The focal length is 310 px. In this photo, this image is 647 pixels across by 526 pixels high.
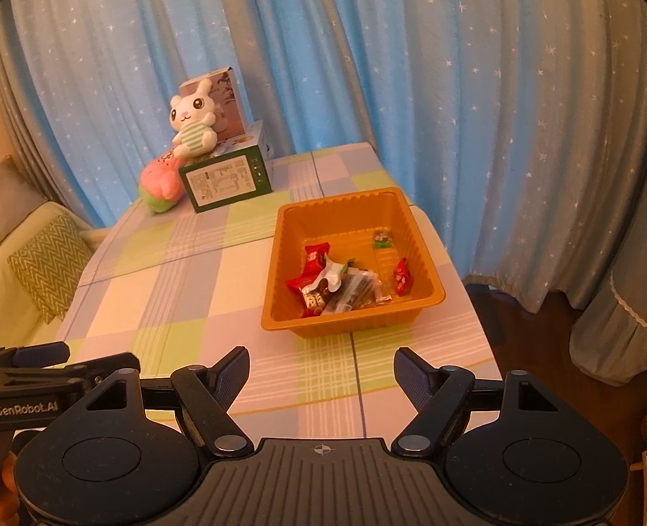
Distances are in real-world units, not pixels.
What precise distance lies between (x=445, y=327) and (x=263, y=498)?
0.384 m

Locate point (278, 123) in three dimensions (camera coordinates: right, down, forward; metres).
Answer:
(-0.135, -0.427, 0.890)

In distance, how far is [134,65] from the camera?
2.614 ft

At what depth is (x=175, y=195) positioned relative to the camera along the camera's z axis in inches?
30.29

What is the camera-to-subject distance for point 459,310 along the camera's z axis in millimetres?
397

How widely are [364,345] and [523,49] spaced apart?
3.058ft

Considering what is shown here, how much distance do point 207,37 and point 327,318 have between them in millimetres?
970

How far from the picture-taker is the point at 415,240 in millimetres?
425

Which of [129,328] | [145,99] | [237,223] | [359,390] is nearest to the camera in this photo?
[359,390]

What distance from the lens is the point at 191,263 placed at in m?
0.593

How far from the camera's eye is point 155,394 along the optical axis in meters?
0.078

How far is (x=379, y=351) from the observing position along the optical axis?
0.378m

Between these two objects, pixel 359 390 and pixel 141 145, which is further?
pixel 141 145

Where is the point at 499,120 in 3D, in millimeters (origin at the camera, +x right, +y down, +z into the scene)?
(559, -460, 812)

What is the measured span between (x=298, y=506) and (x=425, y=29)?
0.972m

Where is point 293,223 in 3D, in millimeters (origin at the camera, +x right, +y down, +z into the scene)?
(-53, -71, 555)

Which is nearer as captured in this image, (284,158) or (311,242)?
(311,242)

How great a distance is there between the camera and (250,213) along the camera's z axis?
0.689 metres

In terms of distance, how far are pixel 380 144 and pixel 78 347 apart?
99.4 centimetres

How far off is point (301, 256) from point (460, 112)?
68.2cm

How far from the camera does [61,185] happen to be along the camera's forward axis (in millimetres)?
1206

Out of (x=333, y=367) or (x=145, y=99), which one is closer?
(x=333, y=367)

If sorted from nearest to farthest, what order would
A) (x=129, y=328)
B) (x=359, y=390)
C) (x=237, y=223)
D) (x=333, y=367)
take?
1. (x=359, y=390)
2. (x=333, y=367)
3. (x=129, y=328)
4. (x=237, y=223)
